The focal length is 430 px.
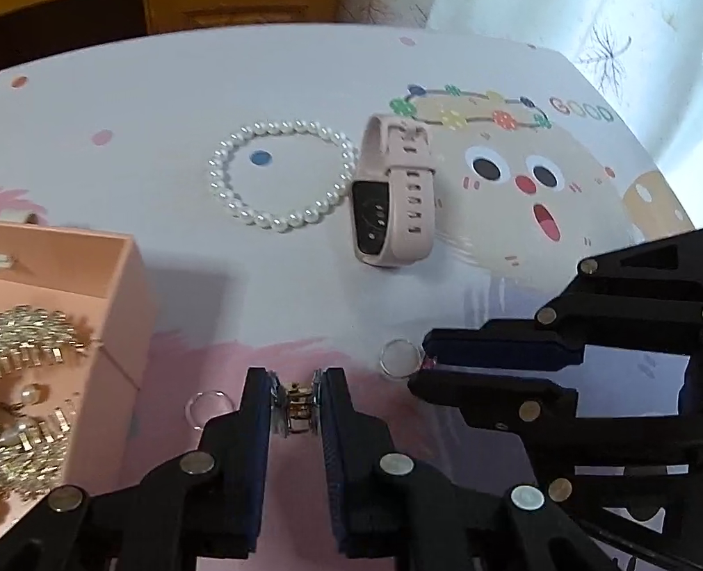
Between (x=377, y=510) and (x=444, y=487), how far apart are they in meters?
0.013

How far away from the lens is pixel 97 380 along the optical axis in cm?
10.1

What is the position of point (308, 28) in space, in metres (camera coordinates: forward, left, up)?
(0.280, 0.026, 0.193)

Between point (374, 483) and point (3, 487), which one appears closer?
point (374, 483)

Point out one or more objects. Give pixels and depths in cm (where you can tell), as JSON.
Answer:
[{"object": "open pink jewellery box", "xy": [134, 304], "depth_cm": 12.6}, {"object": "small gold-and-silver trinket", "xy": [295, 417], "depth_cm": 12.9}, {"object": "pearl bracelet", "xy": [284, 172]}, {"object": "pink watch", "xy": [388, 193]}, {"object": "thin silver ring", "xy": [208, 405]}]

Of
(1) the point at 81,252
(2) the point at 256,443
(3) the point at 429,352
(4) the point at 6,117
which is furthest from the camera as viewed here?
(4) the point at 6,117

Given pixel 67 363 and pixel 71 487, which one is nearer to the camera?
pixel 71 487

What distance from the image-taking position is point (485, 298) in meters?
0.191

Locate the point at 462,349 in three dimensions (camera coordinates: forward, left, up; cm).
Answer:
(15.3, -4.1, -2.3)

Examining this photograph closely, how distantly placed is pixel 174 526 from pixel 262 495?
0.069ft

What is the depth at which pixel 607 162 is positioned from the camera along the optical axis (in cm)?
27.6

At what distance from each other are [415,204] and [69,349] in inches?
5.39

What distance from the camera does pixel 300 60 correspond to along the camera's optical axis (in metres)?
0.255

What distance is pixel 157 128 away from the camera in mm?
203

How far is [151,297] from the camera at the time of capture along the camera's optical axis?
0.142m

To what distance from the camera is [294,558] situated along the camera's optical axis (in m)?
0.125

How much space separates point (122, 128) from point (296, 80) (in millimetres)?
110

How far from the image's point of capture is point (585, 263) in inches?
5.73
